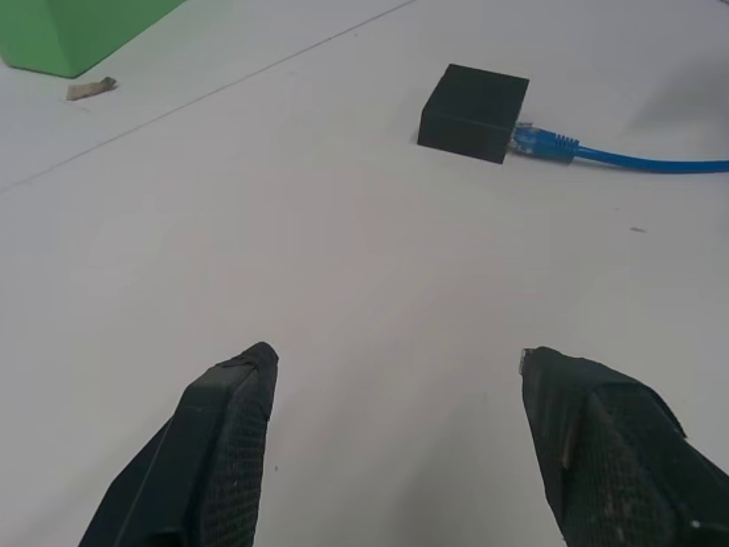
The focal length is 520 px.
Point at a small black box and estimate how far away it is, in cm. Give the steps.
Position in the image: (470, 113)
Endpoints: (429, 102), (515, 121)
Span in the image = √((515 − 429)² + (121 − 102)²) = 88 px
Actual span ≈ 4.2 cm
Depth = focal length × actual span ÷ span in the image = 520 × 4.2 ÷ 88 = 24.8 cm
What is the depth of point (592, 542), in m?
0.073
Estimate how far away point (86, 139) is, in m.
0.267
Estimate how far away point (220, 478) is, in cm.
6.8
